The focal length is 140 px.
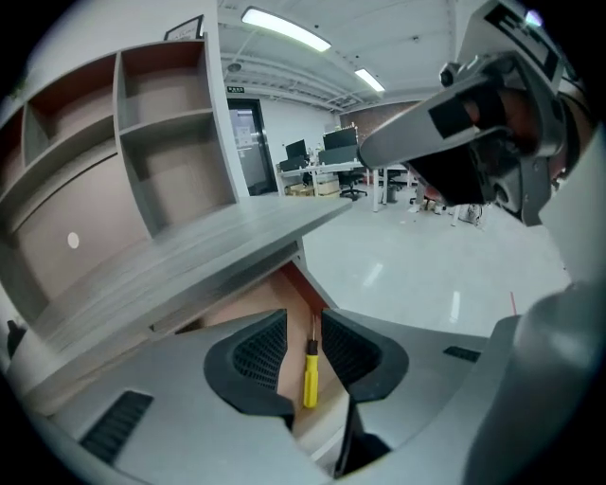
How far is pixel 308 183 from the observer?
11.319ft

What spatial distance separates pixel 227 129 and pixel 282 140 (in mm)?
3833

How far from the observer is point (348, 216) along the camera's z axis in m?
2.20

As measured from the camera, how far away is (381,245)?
1347mm

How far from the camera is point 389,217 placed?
6.289ft

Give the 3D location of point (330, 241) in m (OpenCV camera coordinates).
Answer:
(0.335, 0.003, 1.614)

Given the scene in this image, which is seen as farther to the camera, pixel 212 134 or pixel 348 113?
pixel 348 113

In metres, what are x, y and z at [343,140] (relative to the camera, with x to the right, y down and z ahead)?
(0.694, -1.677, 2.053)

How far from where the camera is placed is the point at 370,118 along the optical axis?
3.82m

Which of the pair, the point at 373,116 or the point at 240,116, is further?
the point at 373,116

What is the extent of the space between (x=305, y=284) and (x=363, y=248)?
1303 millimetres

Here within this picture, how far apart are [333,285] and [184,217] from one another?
98.4 centimetres

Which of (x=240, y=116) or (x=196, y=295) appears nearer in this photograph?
(x=196, y=295)

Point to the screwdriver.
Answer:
(309, 380)

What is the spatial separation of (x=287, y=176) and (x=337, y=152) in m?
1.82

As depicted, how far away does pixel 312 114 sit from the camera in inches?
146.03

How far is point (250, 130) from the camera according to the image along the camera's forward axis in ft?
9.45

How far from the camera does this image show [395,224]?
66.91 inches
